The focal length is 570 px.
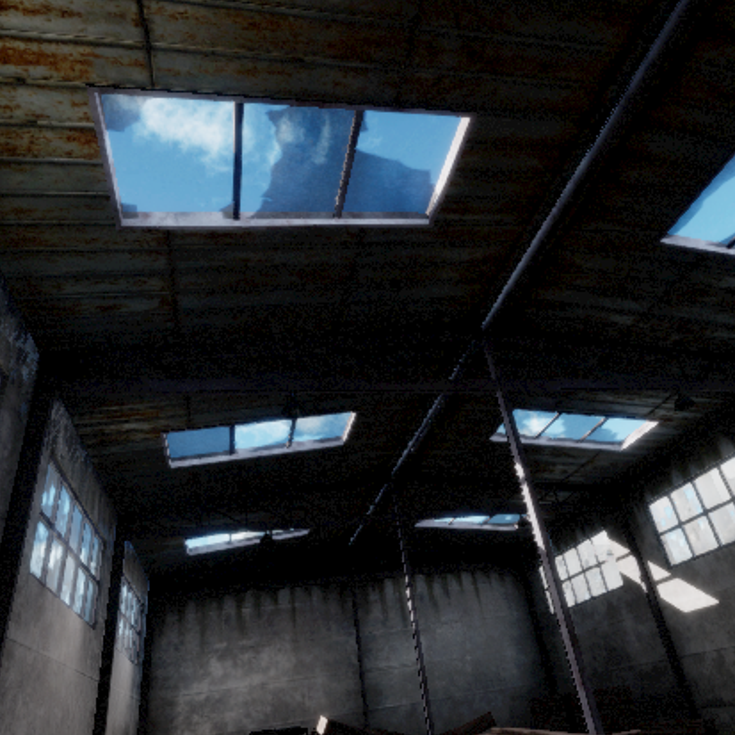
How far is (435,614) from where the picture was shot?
24167mm

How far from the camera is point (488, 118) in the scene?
7303 millimetres

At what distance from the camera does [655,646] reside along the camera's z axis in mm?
17795

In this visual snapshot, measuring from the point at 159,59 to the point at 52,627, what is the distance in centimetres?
944

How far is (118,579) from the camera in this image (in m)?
15.2

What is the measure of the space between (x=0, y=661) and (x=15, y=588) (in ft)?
2.82

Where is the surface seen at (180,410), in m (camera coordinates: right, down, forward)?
(-3.83, 0.88, 11.92)

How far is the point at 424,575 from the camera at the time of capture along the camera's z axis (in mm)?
24963

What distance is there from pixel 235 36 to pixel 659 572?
18.6 meters

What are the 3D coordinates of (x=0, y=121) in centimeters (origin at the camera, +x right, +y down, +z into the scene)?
(-381, -257, 606)

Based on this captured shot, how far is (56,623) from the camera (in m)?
10.4

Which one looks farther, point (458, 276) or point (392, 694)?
point (392, 694)

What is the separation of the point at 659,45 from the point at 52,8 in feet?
21.8

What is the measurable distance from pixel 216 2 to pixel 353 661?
22854 mm

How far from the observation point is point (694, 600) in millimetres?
16271

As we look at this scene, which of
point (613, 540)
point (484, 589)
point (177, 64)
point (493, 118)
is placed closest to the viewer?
point (177, 64)

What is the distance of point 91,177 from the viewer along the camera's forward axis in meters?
6.84

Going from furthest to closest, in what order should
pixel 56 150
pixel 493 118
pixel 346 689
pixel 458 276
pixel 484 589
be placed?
1. pixel 484 589
2. pixel 346 689
3. pixel 458 276
4. pixel 493 118
5. pixel 56 150

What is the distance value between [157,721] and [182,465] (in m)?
12.2

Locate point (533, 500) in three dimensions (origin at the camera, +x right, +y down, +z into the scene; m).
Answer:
(2.86, 2.29, 9.70)

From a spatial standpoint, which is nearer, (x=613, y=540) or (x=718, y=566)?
(x=718, y=566)

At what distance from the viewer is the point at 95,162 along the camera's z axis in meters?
6.69

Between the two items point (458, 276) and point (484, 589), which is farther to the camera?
point (484, 589)
